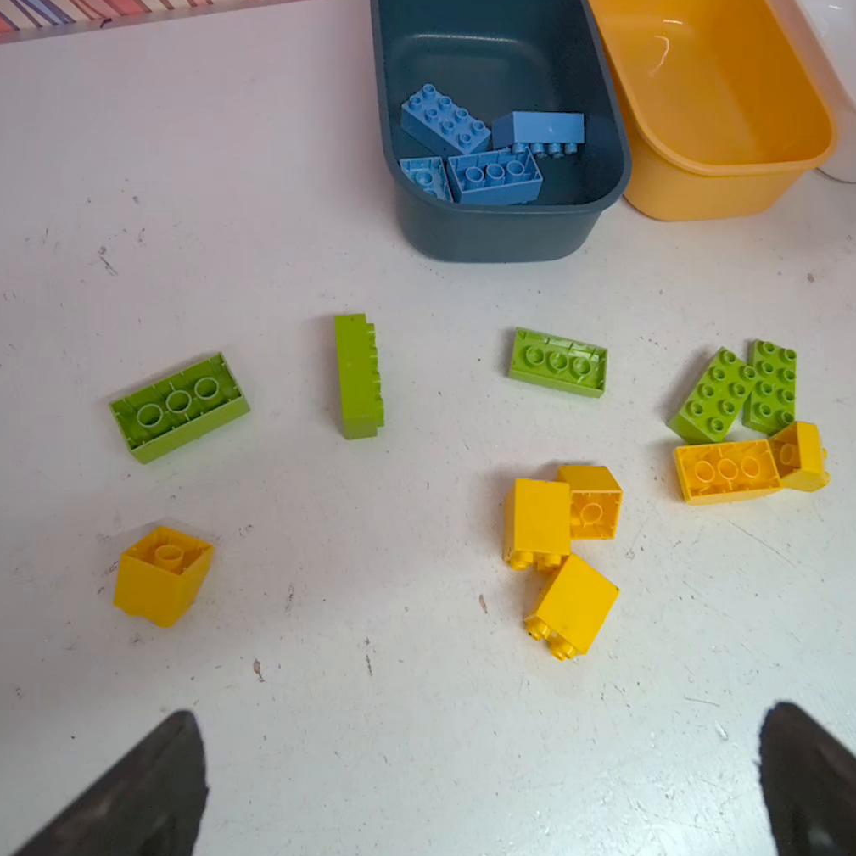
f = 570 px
Question: In an unaltered print of this photo, which half, left or right, should you tell a friend to check for the small yellow lego located at (581, 595)?
Answer: right

Question: Camera's-eye view: which sideways move, right or left, would risk hitting the blue brick located at (541, 132)?
Answer: right

Question: If an object at the centre and the small yellow lego located at (581, 595) were listed from right to left, would the small yellow lego located at (581, 595) be listed after or before the centre object?
Answer: before

Question: From the camera's view, to which side is the gripper displaced from the blue brick located at (541, 132), left or right?
Answer: left

